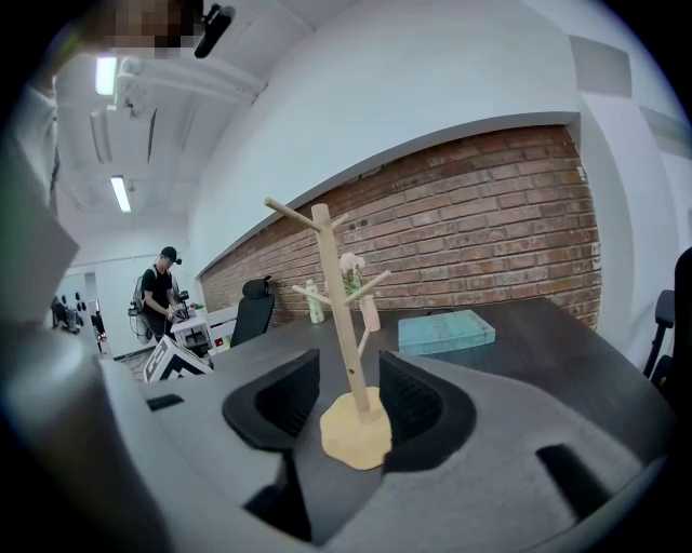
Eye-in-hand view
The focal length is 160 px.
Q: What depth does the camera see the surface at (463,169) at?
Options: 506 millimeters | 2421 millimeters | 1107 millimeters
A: 506 millimeters
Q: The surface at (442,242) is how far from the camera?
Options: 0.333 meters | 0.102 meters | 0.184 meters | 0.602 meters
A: 0.602 meters
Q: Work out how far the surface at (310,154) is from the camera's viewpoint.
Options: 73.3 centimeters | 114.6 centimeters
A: 73.3 centimeters
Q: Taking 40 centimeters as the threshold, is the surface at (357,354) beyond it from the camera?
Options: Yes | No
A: No
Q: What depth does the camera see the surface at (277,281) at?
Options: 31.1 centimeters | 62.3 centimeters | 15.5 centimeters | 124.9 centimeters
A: 124.9 centimeters
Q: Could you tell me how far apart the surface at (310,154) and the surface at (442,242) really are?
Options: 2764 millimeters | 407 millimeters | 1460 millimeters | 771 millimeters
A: 771 millimeters
